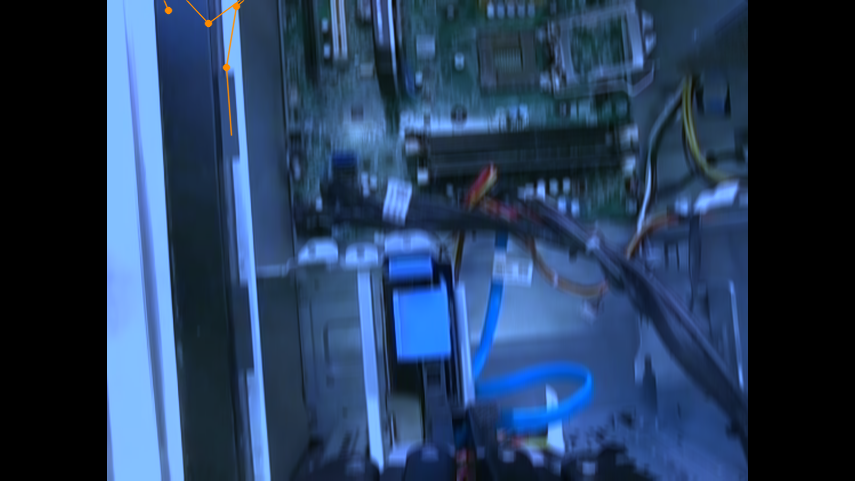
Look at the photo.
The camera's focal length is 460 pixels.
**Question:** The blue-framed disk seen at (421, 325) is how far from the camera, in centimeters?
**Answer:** 17.4

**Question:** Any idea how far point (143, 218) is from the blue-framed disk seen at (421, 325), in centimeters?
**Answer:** 25.8

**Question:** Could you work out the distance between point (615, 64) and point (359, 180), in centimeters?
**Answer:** 20.1

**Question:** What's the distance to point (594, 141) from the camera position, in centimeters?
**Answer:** 31.5

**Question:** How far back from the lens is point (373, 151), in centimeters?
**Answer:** 31.7

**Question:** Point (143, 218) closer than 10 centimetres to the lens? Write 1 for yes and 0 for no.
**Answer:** 0

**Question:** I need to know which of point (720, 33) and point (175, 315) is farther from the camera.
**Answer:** point (720, 33)

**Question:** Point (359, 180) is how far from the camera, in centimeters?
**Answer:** 31.4

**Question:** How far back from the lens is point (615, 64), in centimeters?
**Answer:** 32.4

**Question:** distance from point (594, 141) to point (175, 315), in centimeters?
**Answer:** 27.5

